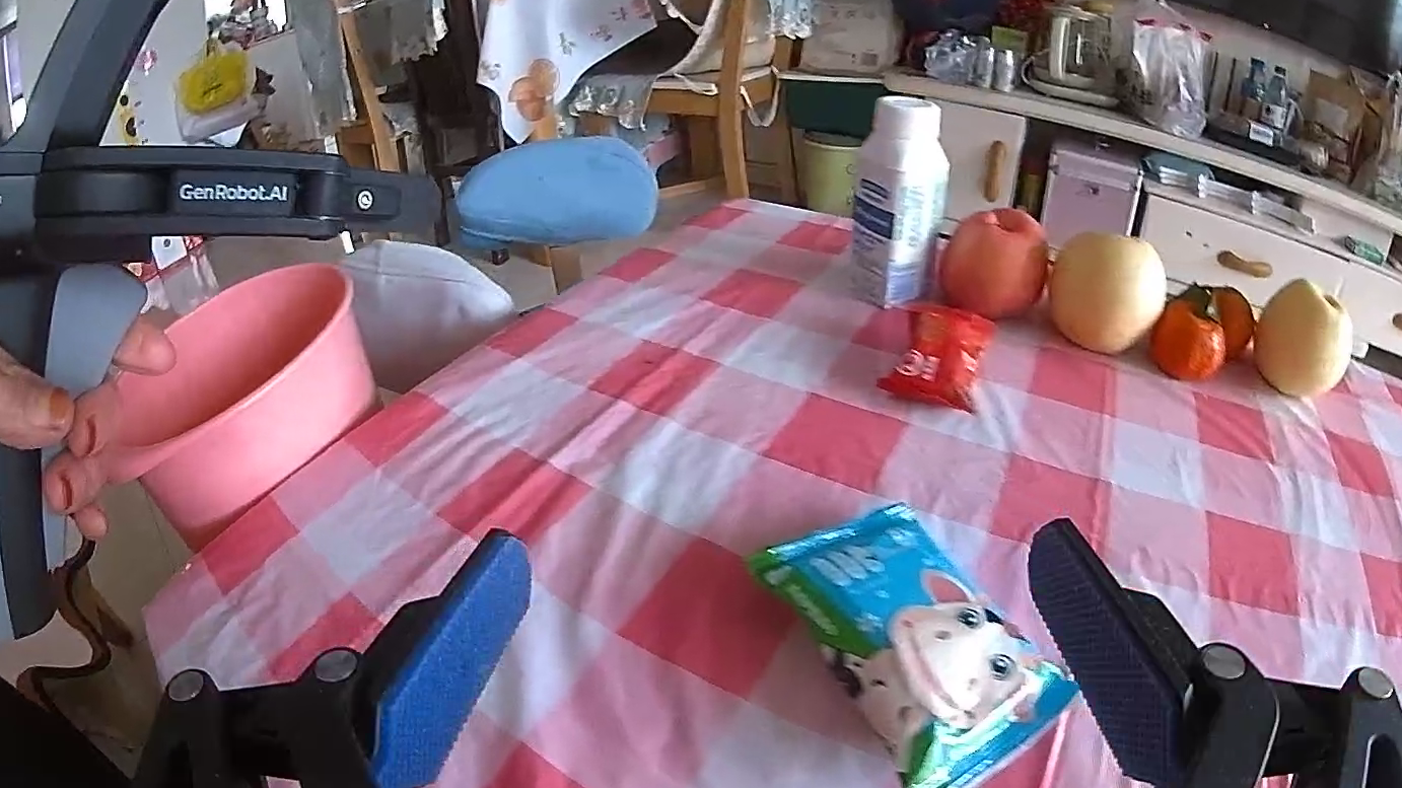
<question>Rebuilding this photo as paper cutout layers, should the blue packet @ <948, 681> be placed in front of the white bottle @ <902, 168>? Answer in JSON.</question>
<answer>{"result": "yes"}</answer>
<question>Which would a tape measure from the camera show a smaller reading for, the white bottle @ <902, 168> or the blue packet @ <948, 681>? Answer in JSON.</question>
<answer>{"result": "the blue packet"}</answer>
